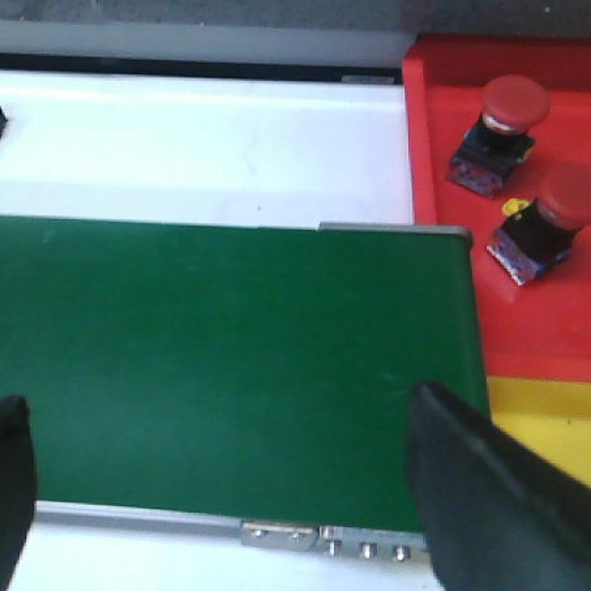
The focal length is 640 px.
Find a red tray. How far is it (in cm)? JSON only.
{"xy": [564, 326], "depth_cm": 37.9}
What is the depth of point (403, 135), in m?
0.458
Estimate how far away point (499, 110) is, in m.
0.366
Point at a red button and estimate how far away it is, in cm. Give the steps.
Position in the image: (514, 101)
Opposite edges: (487, 84), (544, 117)
Span in pixels = √((544 - 487)² + (117 - 84)²) = 66 px
Actual span ≈ 3.6 cm
Depth = focal length × actual span / span in pixels = 640 × 3.6 / 66 = 34.9 cm
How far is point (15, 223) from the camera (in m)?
0.348
